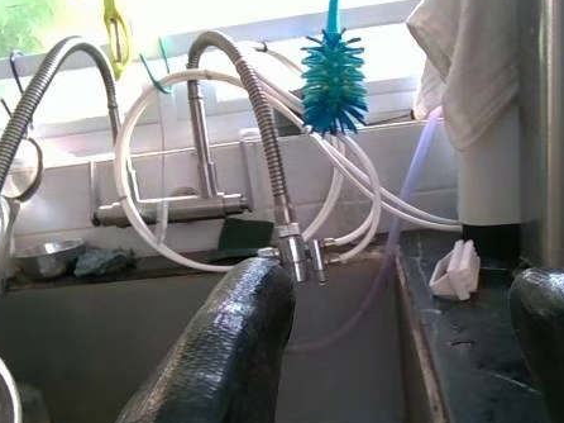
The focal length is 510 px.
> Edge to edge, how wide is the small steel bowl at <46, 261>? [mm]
74 mm
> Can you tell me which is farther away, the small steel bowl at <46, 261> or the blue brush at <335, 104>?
the small steel bowl
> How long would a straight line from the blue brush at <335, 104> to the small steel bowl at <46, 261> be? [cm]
39.6 cm
